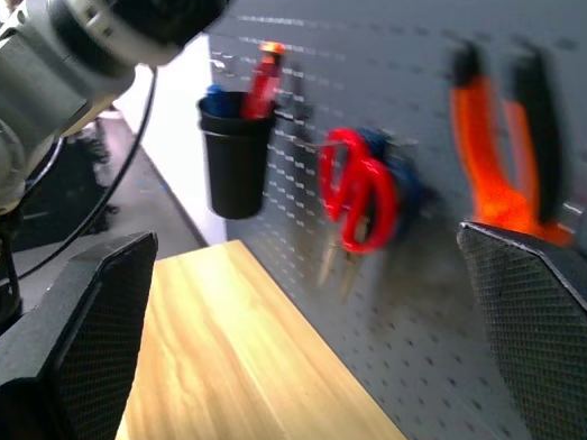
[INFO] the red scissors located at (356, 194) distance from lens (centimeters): 30.7
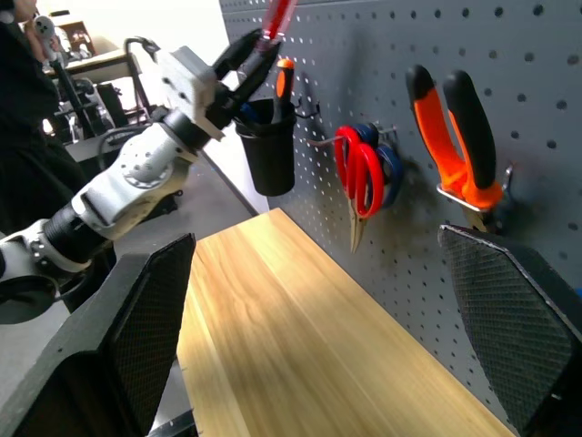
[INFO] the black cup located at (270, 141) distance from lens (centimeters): 44.4
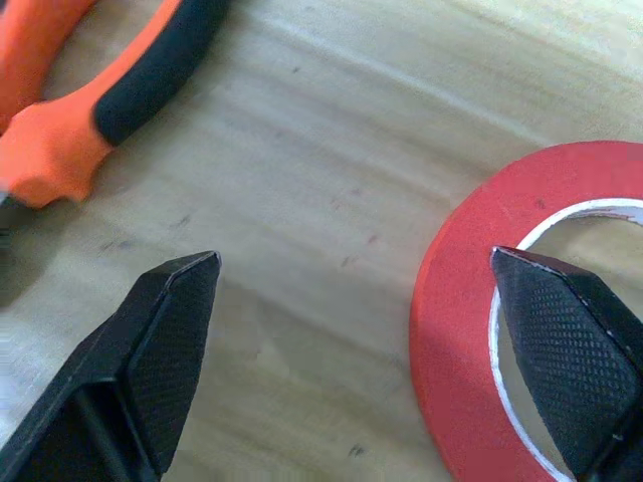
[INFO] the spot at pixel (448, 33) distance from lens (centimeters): 12.9
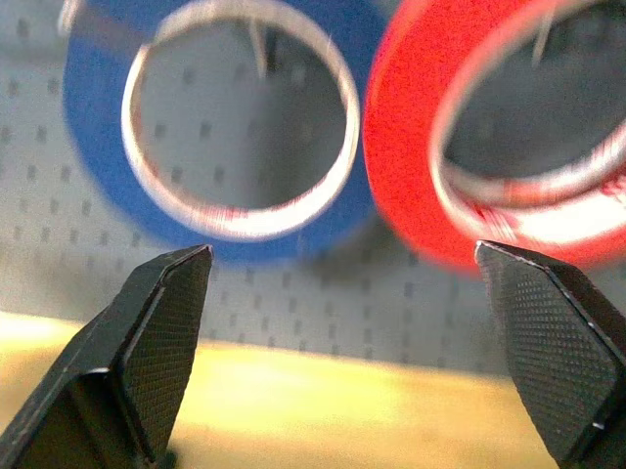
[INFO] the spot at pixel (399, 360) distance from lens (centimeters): 27.6
